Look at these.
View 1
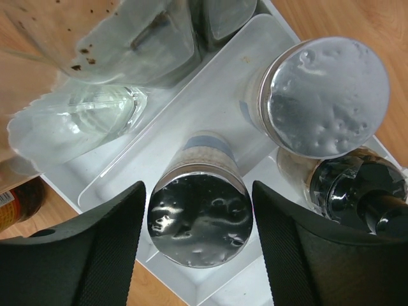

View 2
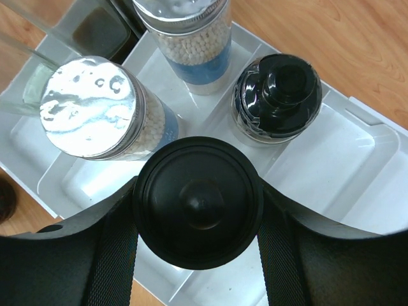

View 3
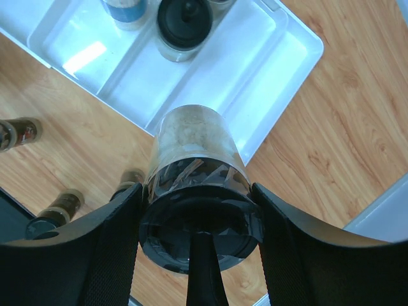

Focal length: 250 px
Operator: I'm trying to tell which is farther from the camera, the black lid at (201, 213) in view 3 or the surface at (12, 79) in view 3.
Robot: The surface at (12, 79) in view 3.
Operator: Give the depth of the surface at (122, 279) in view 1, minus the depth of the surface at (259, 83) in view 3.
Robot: -12.2 inches.
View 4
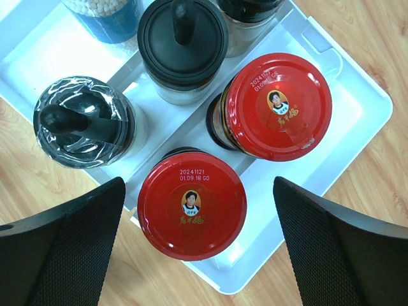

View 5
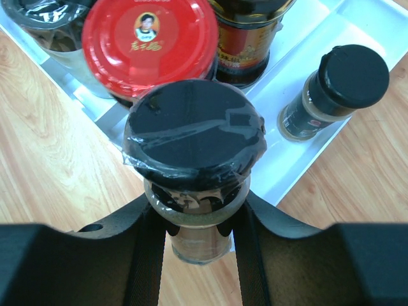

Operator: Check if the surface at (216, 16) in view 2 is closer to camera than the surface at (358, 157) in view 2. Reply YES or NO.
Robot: YES.
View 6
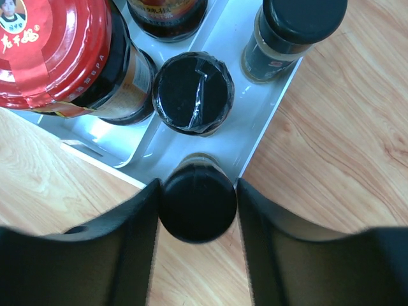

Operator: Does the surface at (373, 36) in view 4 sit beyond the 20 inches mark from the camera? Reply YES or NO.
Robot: NO.
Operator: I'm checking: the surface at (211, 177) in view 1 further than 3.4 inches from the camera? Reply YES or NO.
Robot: YES.
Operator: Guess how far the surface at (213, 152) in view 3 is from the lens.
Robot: 5.4 inches.
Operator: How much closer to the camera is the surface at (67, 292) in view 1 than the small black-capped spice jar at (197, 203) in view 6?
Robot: 2.1 inches.
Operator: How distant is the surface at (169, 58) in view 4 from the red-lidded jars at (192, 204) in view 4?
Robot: 3.8 inches.
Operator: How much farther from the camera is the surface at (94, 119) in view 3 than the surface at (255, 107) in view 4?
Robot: 9.2 inches.
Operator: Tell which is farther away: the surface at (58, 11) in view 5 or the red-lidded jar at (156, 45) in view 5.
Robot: The surface at (58, 11) in view 5.
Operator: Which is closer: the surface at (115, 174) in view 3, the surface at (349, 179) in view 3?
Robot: The surface at (115, 174) in view 3.
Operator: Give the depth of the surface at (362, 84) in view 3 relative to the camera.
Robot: 17.7 inches.
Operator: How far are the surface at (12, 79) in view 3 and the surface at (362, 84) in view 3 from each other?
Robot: 22.7 inches.
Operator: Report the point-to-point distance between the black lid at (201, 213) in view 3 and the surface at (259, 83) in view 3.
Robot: 13.7 inches.
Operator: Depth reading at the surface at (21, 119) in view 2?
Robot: 11.7 inches.
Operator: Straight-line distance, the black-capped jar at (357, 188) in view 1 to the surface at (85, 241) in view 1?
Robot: 6.3 inches.
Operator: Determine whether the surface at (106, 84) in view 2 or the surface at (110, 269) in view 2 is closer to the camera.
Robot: The surface at (110, 269) in view 2.
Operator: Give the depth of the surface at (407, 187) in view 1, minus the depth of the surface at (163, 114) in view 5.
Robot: 3.5 inches.
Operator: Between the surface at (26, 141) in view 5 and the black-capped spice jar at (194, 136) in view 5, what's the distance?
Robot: 10.1 inches.
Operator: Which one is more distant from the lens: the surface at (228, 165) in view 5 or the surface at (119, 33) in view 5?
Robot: The surface at (119, 33) in view 5.
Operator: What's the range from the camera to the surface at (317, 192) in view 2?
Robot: 10.3 inches.
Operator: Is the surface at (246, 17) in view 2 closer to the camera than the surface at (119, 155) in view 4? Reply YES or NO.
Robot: NO.
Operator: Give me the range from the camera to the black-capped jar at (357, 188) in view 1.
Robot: 6.2 inches.
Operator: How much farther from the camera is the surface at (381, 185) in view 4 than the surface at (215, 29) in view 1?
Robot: 5.0 inches.
